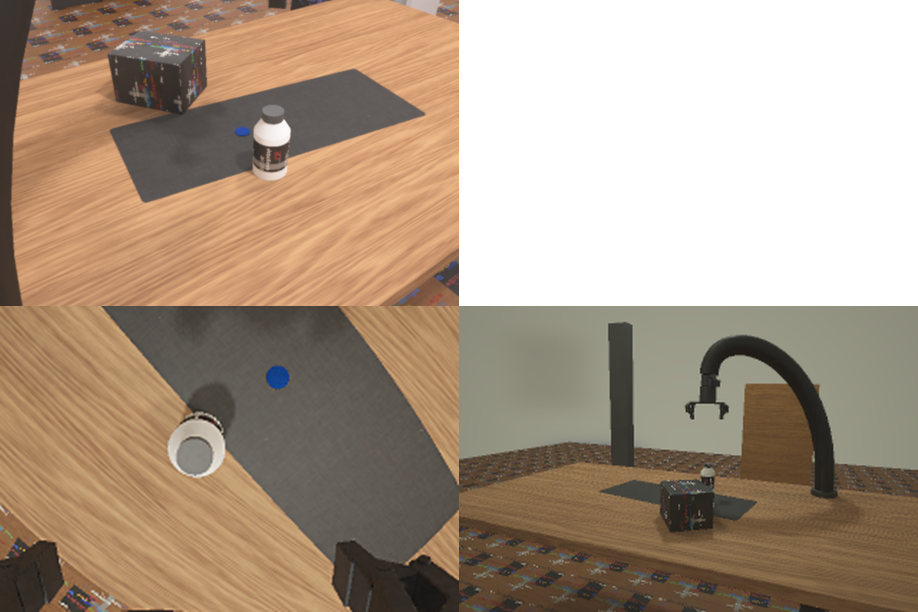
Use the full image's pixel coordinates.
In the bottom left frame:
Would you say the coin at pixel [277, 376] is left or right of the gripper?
right
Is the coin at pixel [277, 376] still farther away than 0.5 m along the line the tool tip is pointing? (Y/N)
N
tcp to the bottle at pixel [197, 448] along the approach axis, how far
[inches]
6.2 in
